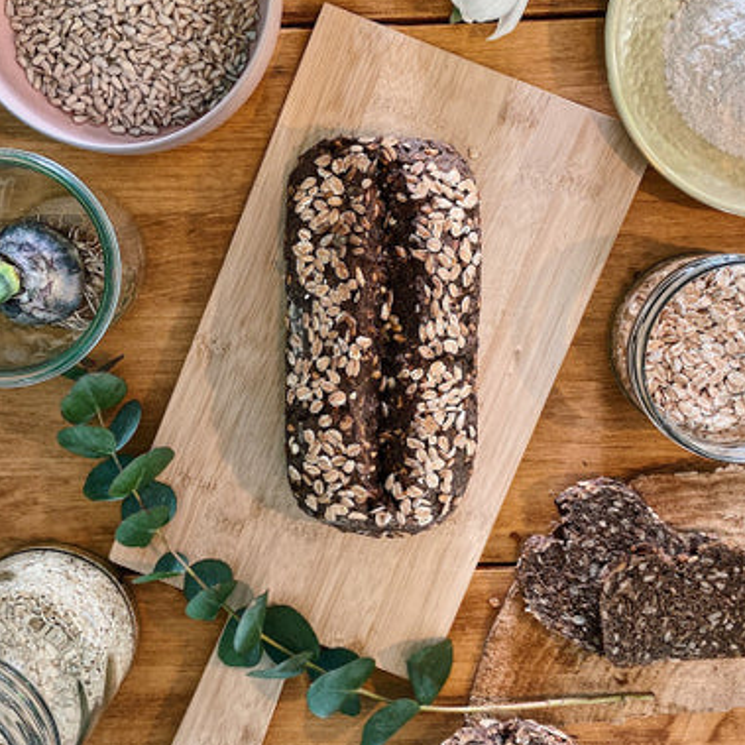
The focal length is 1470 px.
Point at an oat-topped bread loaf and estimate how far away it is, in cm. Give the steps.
Pixel: (380, 331)
Edges: (380, 531), (384, 138)
Size in pixels = √((384 − 380)² + (531 − 138)²) = 393 px
Real size ≈ 20.8 cm
Distance from the camera = focal length × real size ÷ size in pixels = 1470 × 20.8 ÷ 393 = 77.8 cm
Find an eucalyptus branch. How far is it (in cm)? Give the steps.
Pixel: (223, 584)
Edges: (57, 437), (618, 702)
Size in pixels = √((618 − 57)² + (702 − 437)²) = 620 px
Real size ≈ 33.9 cm
Distance from the camera = focal length × real size ÷ size in pixels = 1470 × 33.9 ÷ 620 = 80.4 cm
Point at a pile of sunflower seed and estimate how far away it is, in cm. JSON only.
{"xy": [132, 4], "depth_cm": 79.2}
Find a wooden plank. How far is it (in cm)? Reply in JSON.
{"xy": [242, 356], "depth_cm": 82.0}
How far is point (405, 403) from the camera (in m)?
0.777
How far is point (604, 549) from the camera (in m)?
0.819
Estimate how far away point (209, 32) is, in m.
0.795
